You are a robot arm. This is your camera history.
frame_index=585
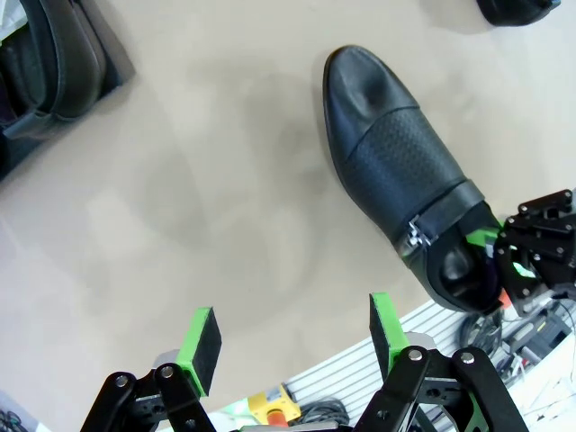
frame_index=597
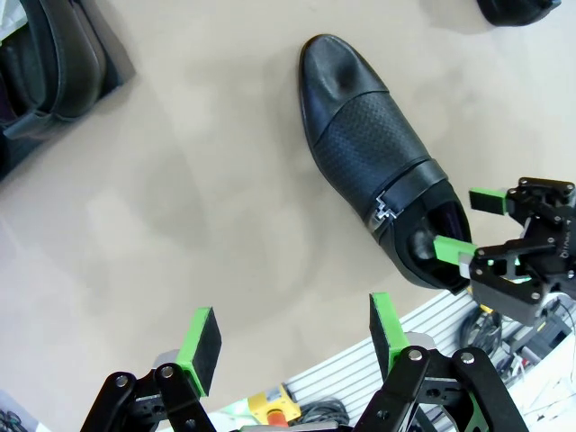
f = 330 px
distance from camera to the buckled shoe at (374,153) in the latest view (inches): 10.5
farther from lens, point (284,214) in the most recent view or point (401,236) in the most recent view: point (284,214) in the most recent view
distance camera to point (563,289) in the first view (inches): 6.8
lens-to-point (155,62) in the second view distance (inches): 10.1
